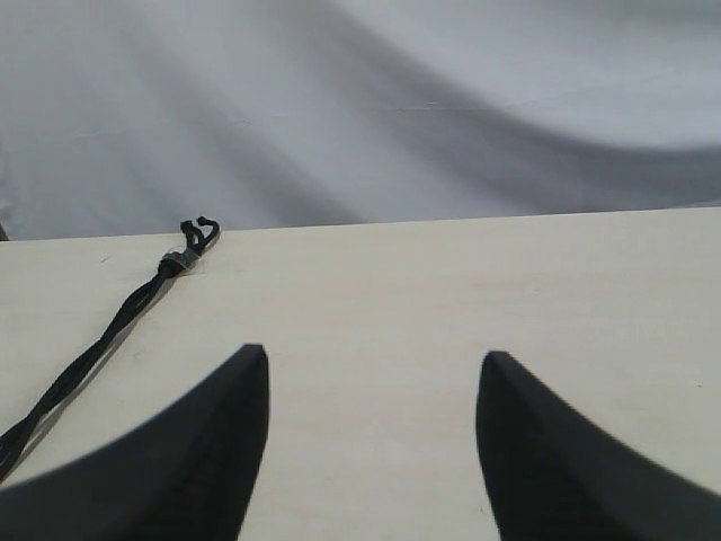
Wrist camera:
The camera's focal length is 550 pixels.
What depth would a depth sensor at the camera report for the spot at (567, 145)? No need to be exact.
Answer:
92 centimetres.
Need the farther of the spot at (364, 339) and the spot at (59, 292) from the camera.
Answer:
The spot at (59, 292).
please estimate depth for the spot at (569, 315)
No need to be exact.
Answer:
49 centimetres.
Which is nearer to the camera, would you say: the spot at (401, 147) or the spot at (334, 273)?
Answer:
The spot at (334, 273).
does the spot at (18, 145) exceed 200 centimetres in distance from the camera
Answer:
No.
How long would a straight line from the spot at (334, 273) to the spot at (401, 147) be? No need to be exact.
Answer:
42 centimetres.
